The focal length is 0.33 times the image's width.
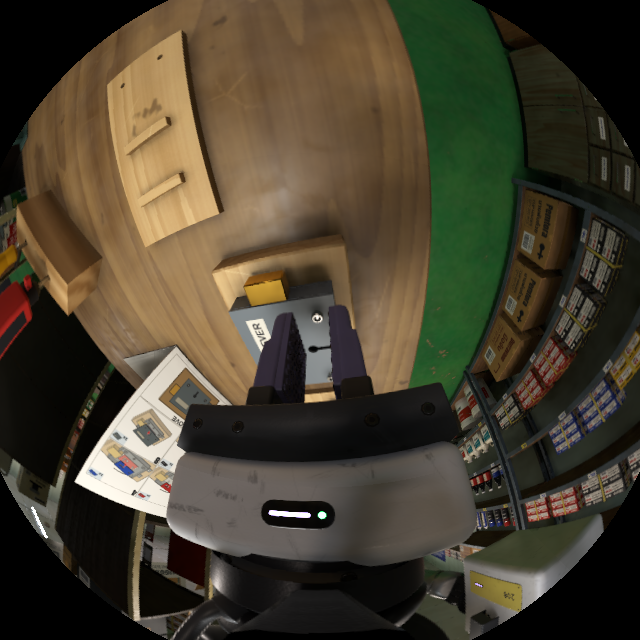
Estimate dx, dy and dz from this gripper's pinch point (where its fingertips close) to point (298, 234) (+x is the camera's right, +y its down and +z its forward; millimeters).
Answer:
(-17, -85, 49)

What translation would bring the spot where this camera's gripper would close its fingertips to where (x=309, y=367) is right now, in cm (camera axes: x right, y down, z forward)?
(-0.8, 4.0, 8.0)

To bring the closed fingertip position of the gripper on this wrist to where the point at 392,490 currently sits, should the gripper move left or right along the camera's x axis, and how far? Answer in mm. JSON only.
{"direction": "right", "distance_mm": 20}

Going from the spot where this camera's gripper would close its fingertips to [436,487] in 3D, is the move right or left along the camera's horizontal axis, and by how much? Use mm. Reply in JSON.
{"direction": "right", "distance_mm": 31}

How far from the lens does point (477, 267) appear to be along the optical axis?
42.68 inches

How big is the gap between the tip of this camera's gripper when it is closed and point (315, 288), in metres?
0.05

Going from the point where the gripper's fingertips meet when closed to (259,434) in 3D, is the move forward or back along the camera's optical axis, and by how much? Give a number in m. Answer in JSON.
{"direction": "back", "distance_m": 0.073}

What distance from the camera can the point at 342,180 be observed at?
150 mm

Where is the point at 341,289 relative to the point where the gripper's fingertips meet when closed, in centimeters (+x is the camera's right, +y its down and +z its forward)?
(2.1, -3.4, 5.1)

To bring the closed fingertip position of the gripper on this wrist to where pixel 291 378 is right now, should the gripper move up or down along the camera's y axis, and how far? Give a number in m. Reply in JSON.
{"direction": "down", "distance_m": 0.019}

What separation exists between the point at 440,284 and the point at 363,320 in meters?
1.19

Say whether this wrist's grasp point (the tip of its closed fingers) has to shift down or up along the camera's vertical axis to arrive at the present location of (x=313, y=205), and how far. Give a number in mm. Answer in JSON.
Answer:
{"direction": "up", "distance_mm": 106}

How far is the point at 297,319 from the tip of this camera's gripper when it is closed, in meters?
0.05

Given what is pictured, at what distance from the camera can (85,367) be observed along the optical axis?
36.44 inches

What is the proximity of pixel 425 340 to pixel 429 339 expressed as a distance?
0.03 m

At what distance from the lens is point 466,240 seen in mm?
982

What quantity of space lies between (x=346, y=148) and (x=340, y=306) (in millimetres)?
132

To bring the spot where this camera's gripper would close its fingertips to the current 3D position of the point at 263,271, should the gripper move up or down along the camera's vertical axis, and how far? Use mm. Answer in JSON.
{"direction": "up", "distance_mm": 49}

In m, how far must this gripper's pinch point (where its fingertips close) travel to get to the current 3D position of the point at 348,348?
0.04

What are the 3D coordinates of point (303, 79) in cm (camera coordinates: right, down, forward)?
(-1.3, -19.0, 9.0)
